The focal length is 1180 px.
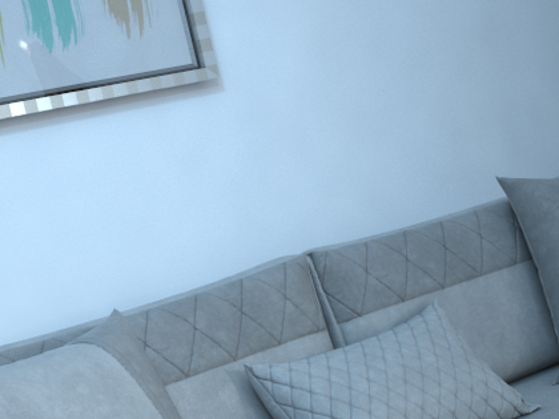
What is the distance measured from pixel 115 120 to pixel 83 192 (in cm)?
21

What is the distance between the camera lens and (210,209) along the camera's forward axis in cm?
317

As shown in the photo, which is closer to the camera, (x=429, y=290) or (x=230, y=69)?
(x=429, y=290)

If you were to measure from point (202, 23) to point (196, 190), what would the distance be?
0.45 m

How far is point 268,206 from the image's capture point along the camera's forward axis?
10.7ft

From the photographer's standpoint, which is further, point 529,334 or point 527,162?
point 527,162

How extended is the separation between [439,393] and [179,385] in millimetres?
518

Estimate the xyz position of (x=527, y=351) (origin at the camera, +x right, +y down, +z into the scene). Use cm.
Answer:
(57, 33, 278)

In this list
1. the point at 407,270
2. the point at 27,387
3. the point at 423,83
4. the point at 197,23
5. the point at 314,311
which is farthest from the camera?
the point at 423,83

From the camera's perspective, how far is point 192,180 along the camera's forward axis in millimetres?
3140

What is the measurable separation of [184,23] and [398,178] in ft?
2.75

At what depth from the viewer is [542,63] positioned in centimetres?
395

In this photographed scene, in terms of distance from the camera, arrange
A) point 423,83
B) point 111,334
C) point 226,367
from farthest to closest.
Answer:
1. point 423,83
2. point 226,367
3. point 111,334

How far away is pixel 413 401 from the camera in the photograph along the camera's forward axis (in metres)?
2.32

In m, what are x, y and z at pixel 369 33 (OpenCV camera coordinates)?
(0.26, -0.52, 3.54)

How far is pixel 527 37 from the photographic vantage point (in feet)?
12.9

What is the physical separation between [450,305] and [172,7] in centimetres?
109

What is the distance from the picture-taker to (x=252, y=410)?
2348 millimetres

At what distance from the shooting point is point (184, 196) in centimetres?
312

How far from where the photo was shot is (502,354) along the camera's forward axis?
2737mm

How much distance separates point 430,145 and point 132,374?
1821 millimetres

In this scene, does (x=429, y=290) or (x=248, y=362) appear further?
(x=429, y=290)

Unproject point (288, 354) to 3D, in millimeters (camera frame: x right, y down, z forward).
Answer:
(17, 301, 2447)
